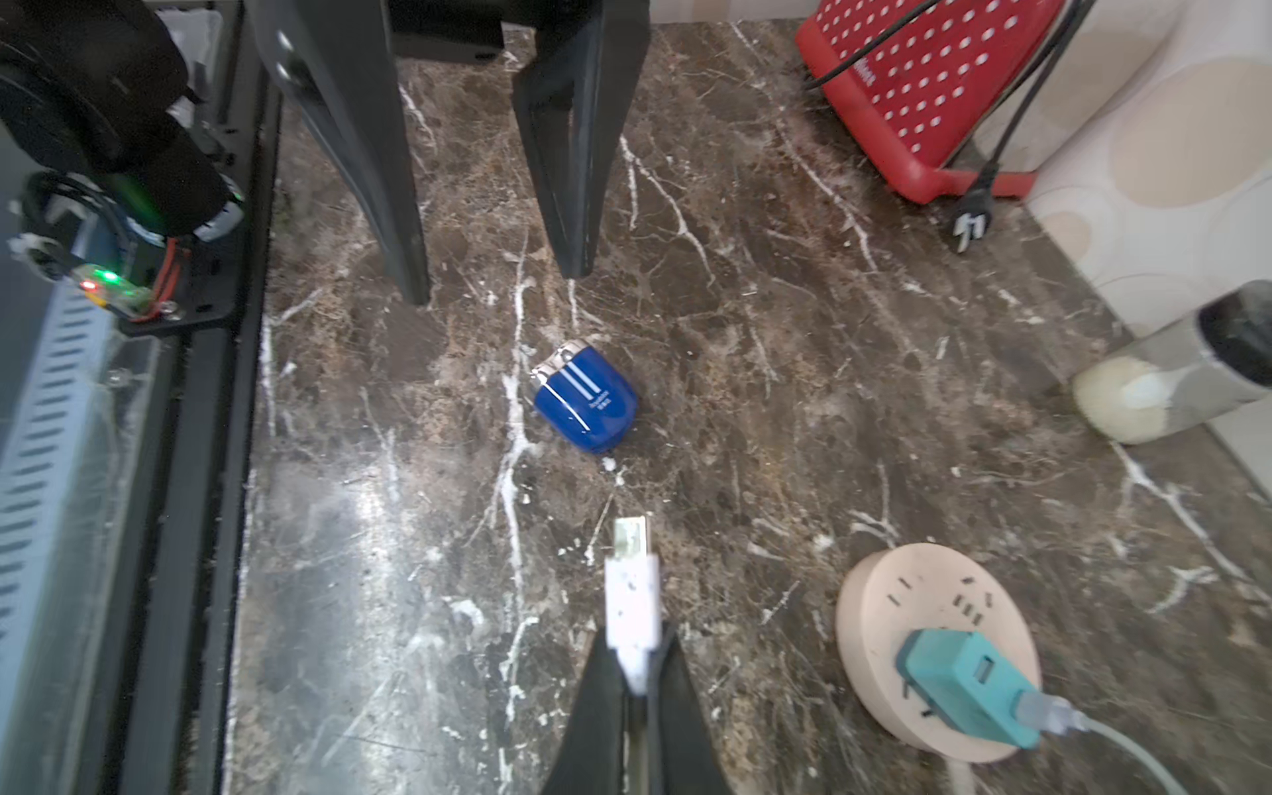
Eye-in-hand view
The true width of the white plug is 1.0 cm.
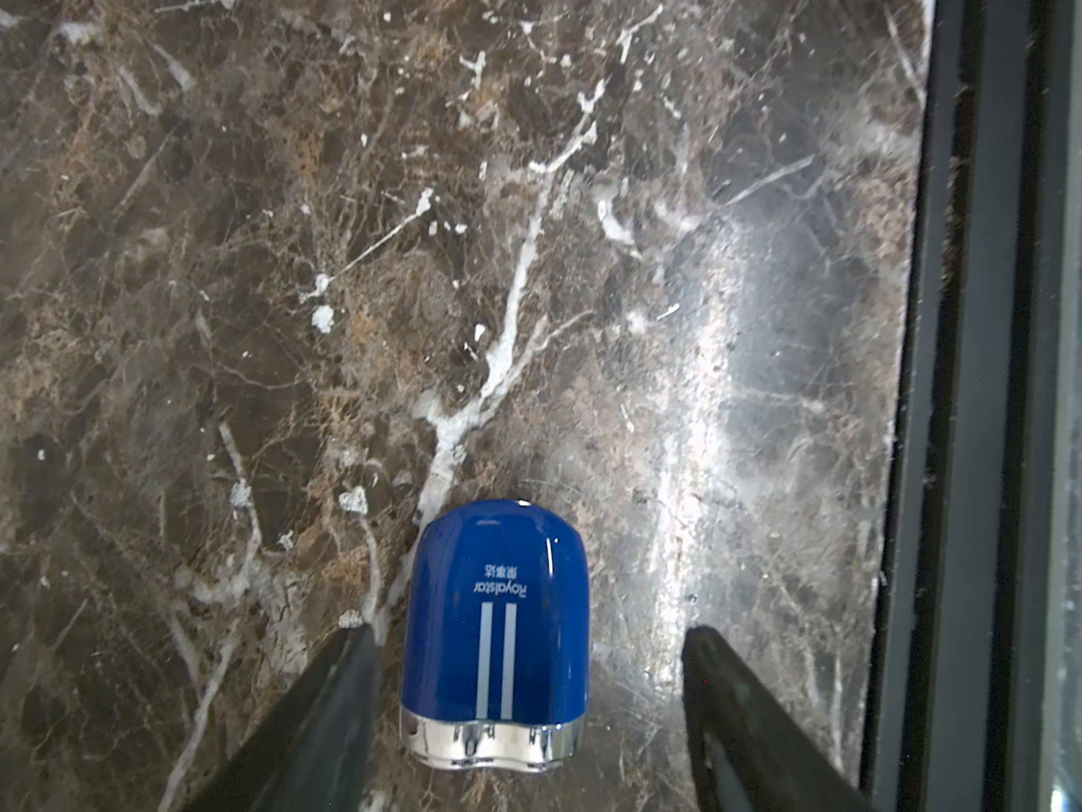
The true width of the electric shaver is 5.4 cm.
